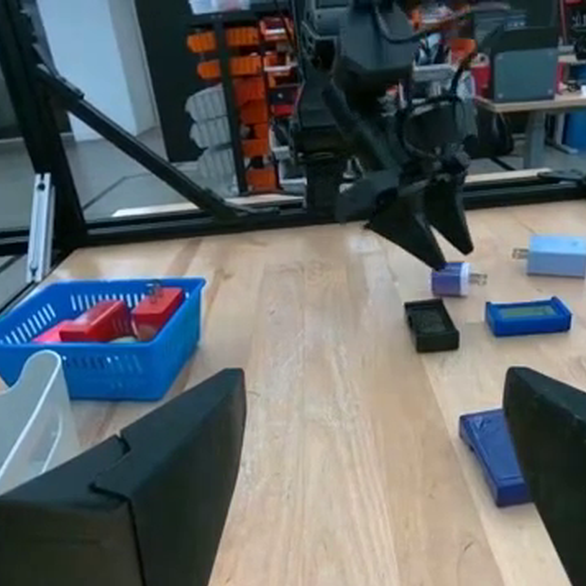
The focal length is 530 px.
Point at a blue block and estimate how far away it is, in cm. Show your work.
Location: (481, 425)
Edges: (478, 412), (507, 506)
Size in the image = sqrt((507 - 478)**2 + (506 - 412)**2) = 98 px
Physical size ~ 5.8 cm
Distance from the camera = focal length * physical size / size in the image = 530 * 5.8 / 98 = 31.4 cm
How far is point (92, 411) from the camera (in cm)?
39.2
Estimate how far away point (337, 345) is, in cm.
44.4
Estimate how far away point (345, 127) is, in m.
0.489
